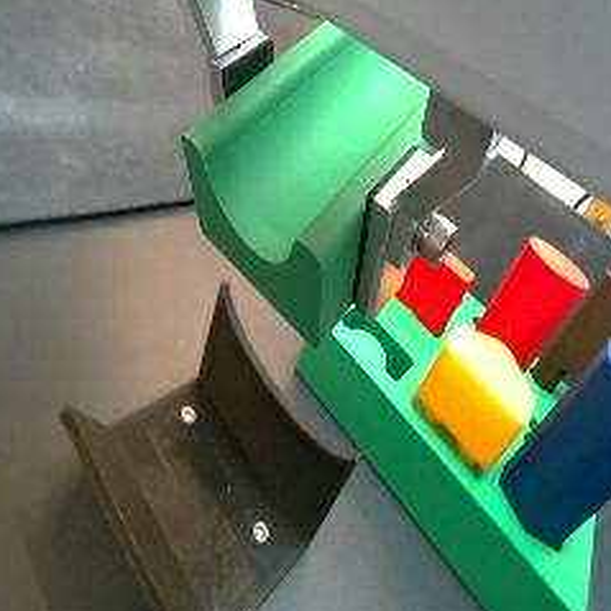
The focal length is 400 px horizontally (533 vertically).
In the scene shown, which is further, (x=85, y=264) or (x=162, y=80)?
(x=162, y=80)

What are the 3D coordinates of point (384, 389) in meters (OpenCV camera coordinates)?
(0.060, 0.048, 0.306)

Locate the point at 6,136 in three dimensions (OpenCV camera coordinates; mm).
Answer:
(-243, -103, 310)

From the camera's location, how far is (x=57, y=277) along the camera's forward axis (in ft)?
1.002

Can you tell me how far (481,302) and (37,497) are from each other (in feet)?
1.750

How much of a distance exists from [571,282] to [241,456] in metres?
0.261

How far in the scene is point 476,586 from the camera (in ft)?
0.939

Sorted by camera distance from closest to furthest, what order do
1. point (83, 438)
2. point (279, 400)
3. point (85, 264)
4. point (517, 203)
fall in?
point (83, 438) → point (279, 400) → point (85, 264) → point (517, 203)

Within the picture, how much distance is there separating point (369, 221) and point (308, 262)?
0.019 metres

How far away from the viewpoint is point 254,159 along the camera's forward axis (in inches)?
5.57

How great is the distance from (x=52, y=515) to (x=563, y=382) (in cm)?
46.8

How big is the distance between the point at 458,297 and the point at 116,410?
29.1 centimetres

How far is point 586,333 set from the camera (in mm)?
379

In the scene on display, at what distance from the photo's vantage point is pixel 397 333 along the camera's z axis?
361 mm

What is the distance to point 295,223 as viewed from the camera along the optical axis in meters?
0.135

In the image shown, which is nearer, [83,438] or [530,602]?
[83,438]

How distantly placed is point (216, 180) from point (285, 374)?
22.7 centimetres

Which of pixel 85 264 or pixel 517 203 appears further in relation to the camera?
pixel 517 203

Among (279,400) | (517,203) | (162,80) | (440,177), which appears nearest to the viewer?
(440,177)

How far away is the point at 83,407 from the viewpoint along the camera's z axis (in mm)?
252

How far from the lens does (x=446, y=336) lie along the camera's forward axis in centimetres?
39.4

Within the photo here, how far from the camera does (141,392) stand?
0.277m

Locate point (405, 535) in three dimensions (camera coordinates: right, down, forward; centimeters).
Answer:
(7.3, 12.7, 29.8)
